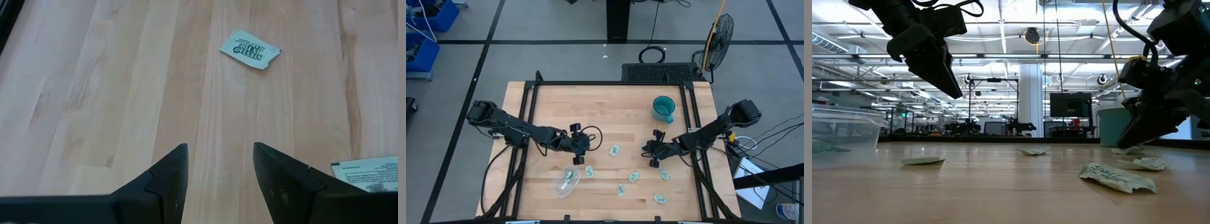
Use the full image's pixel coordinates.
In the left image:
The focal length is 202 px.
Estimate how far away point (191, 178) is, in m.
0.199
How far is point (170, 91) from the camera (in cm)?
23.4
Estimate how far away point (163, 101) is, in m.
0.232
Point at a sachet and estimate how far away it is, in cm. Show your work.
Pixel: (250, 50)
Endpoints: (226, 38), (271, 60)
Span in the image = sqrt((271 - 226)^2 + (60 - 38)^2) = 50 px
Real span ≈ 5.8 cm
Distance from the camera = focal length * real span / span in the image = 202 * 5.8 / 50 = 23.4 cm
